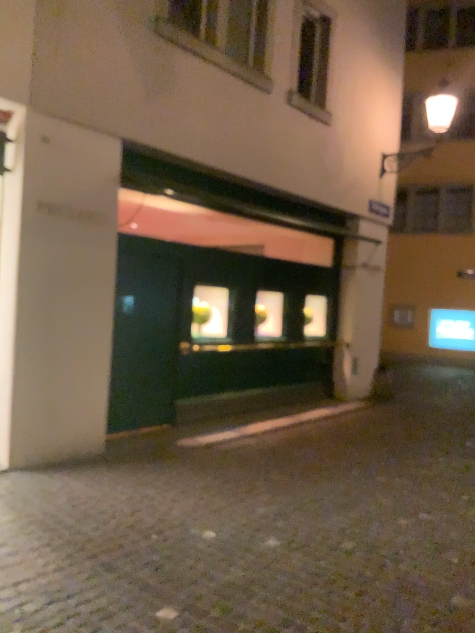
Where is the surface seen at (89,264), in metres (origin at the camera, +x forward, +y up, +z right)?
(5.00, 0.42, -1.37)

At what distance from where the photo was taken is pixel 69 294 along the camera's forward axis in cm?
488

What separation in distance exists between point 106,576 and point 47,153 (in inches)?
140

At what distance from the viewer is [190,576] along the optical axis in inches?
119

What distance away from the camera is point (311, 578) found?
3.02 metres

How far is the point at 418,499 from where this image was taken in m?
4.34

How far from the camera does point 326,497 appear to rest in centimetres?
434

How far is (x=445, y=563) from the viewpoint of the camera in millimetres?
3305

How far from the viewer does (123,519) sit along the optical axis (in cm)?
378

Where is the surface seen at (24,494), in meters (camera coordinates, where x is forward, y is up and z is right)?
(4.09, -1.41, -1.62)

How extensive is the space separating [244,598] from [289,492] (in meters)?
1.70

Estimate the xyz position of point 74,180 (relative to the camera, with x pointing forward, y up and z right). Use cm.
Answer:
(491, 118, -149)

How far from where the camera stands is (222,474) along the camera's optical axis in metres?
4.82

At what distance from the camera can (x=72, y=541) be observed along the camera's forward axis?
11.2 feet
